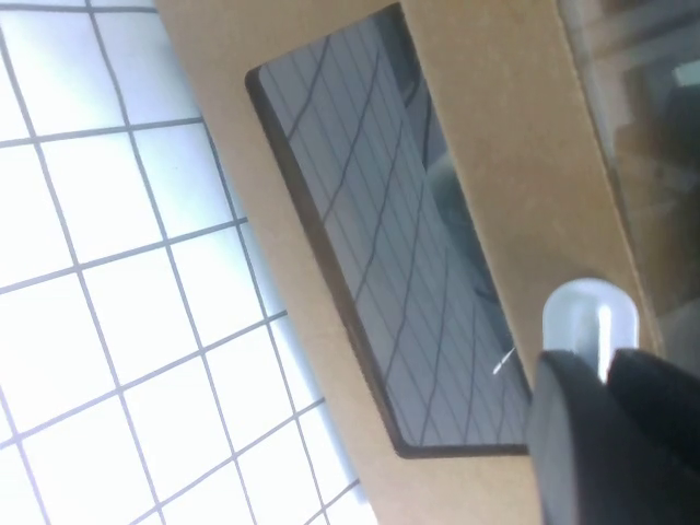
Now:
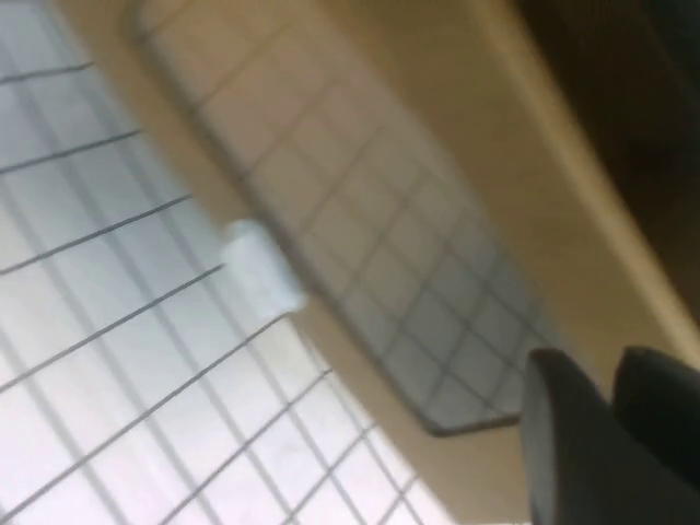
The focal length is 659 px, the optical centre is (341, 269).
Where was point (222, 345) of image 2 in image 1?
[210, 450]
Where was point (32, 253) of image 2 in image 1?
out of view
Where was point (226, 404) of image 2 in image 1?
out of view
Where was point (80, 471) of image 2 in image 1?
out of view
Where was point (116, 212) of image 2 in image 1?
[120, 237]
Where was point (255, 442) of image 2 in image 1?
out of view
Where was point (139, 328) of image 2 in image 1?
[104, 418]
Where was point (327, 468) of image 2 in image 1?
out of view
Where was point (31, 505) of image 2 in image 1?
out of view
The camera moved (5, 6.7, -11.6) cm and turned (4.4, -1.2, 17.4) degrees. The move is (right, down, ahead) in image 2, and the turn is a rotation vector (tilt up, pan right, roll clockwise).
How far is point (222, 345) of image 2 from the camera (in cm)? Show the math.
Match in image 1: (210, 450)
Lens distortion: small
With the camera's turn undone = (210, 450) rotated by (-4.4, 1.2, -17.4) degrees = (290, 534)
Parallax in y = 534 - 345 = 189 px
Pixels from centre = 534 - 269 = 265 px
Depth = (focal length × move down - pixels from centre × move ahead) / parallax = (659 × 6.7 - 265 × (-11.6)) / 189 = (4415.3 - (-3074)) / 189 = 7489.3 / 189 = 39.6 cm
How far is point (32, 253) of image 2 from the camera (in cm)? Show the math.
Match in image 1: out of view, so can't triangulate
Depth by eye ≈ 34.5 cm
